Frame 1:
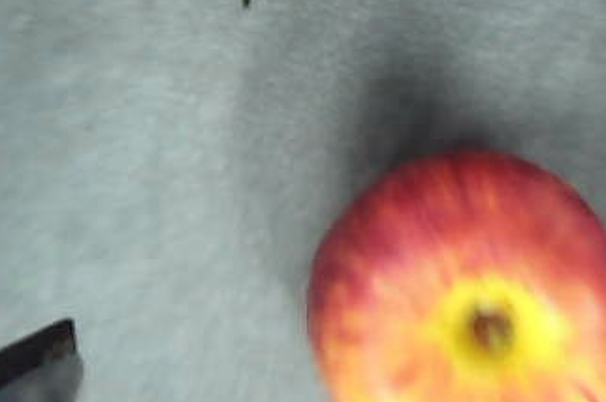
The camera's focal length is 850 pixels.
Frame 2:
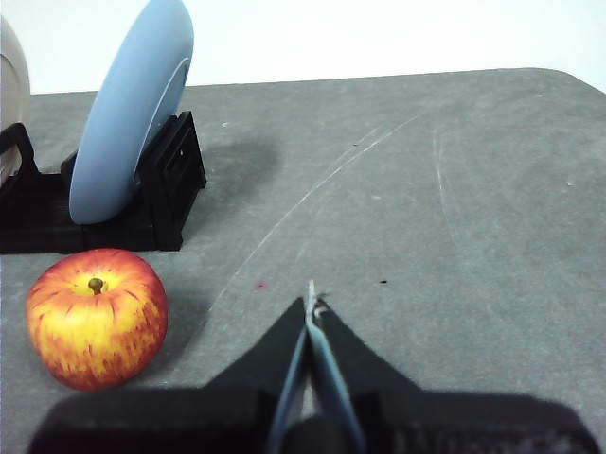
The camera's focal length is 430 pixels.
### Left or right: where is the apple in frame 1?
Right

